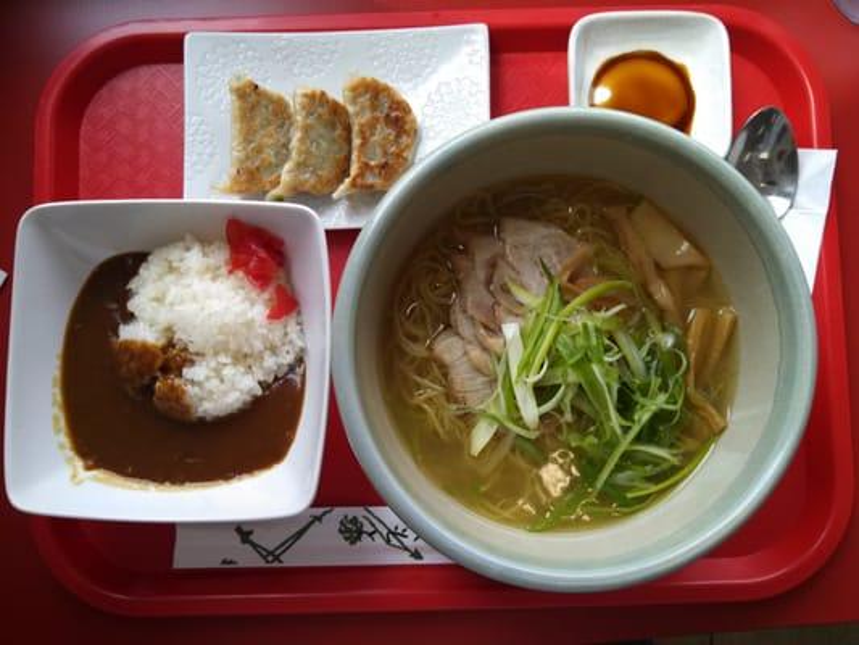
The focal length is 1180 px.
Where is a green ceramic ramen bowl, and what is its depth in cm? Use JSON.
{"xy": [738, 268], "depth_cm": 50.7}
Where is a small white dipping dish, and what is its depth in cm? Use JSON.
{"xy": [671, 44], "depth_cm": 61.5}
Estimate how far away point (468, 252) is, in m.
0.551
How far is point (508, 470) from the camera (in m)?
0.543
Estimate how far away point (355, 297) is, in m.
0.481
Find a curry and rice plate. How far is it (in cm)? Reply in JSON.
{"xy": [184, 362], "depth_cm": 57.6}
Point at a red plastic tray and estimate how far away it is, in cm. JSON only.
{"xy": [527, 71], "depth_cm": 61.8}
